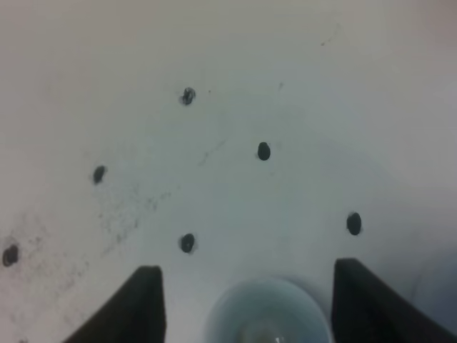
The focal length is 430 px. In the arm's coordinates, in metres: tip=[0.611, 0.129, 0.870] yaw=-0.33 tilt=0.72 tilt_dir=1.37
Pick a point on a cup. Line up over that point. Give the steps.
Cup: pixel (268, 314)
Spot straight below the gripper: (258, 299)
Gap right in the image: about 0.004 m
Gap up in the image: about -0.007 m
Image right, in the arm's axes = (cos(yaw), sin(yaw)) = (cos(-0.33), sin(-0.33)) = (0.946, -0.324)
Image up, in the arm's axes = (-sin(yaw), cos(yaw)) = (0.324, 0.946)
Move = gap right * image right + gap up * image up = 0.004 * (0.946, -0.324) + (-0.007) * (0.324, 0.946) = (0.002, -0.008) m
New position = tip + move = (0.611, 0.129) + (0.002, -0.008) = (0.613, 0.121) m
Length of the move = sqrt(0.002^2 + (-0.008)^2) = 0.008 m
Lined up already (within 0.02 m)? 0.008 < 0.02, so yes
